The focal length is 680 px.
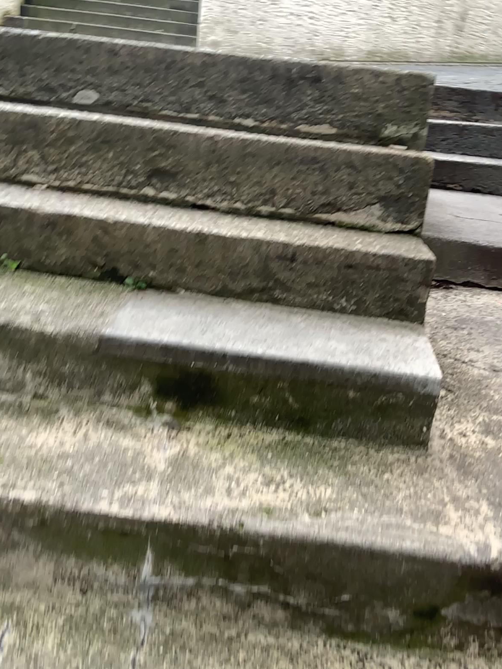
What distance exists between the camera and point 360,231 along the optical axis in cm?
159

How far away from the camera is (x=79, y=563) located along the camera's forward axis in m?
1.03

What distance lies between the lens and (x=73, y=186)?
5.47 feet

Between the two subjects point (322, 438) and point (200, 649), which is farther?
point (322, 438)

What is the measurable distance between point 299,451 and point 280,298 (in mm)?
373

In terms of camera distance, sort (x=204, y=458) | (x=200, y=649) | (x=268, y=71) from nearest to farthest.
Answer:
1. (x=200, y=649)
2. (x=204, y=458)
3. (x=268, y=71)

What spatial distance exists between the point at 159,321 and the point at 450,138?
2.95 metres

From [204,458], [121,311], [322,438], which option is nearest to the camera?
[204,458]

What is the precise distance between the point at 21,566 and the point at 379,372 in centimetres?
66

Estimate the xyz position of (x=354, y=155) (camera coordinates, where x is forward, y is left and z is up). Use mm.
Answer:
(1607, -245, 426)

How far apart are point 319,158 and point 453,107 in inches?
102

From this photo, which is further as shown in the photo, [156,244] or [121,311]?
[156,244]

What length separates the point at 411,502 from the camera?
1083mm

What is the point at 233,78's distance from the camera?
5.89 ft

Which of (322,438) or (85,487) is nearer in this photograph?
(85,487)

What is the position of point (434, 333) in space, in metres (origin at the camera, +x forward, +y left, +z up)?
(1.87, -0.50, 0.00)

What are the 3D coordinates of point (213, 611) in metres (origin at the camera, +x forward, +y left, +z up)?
(1.04, 0.06, -0.42)

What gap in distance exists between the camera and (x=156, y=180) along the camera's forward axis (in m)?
1.65

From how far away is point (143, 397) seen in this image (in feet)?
4.05

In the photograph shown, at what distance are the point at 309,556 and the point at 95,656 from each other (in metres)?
0.33

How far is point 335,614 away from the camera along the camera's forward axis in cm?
103

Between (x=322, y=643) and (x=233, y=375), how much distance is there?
45 centimetres

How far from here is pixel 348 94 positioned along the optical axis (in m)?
1.76
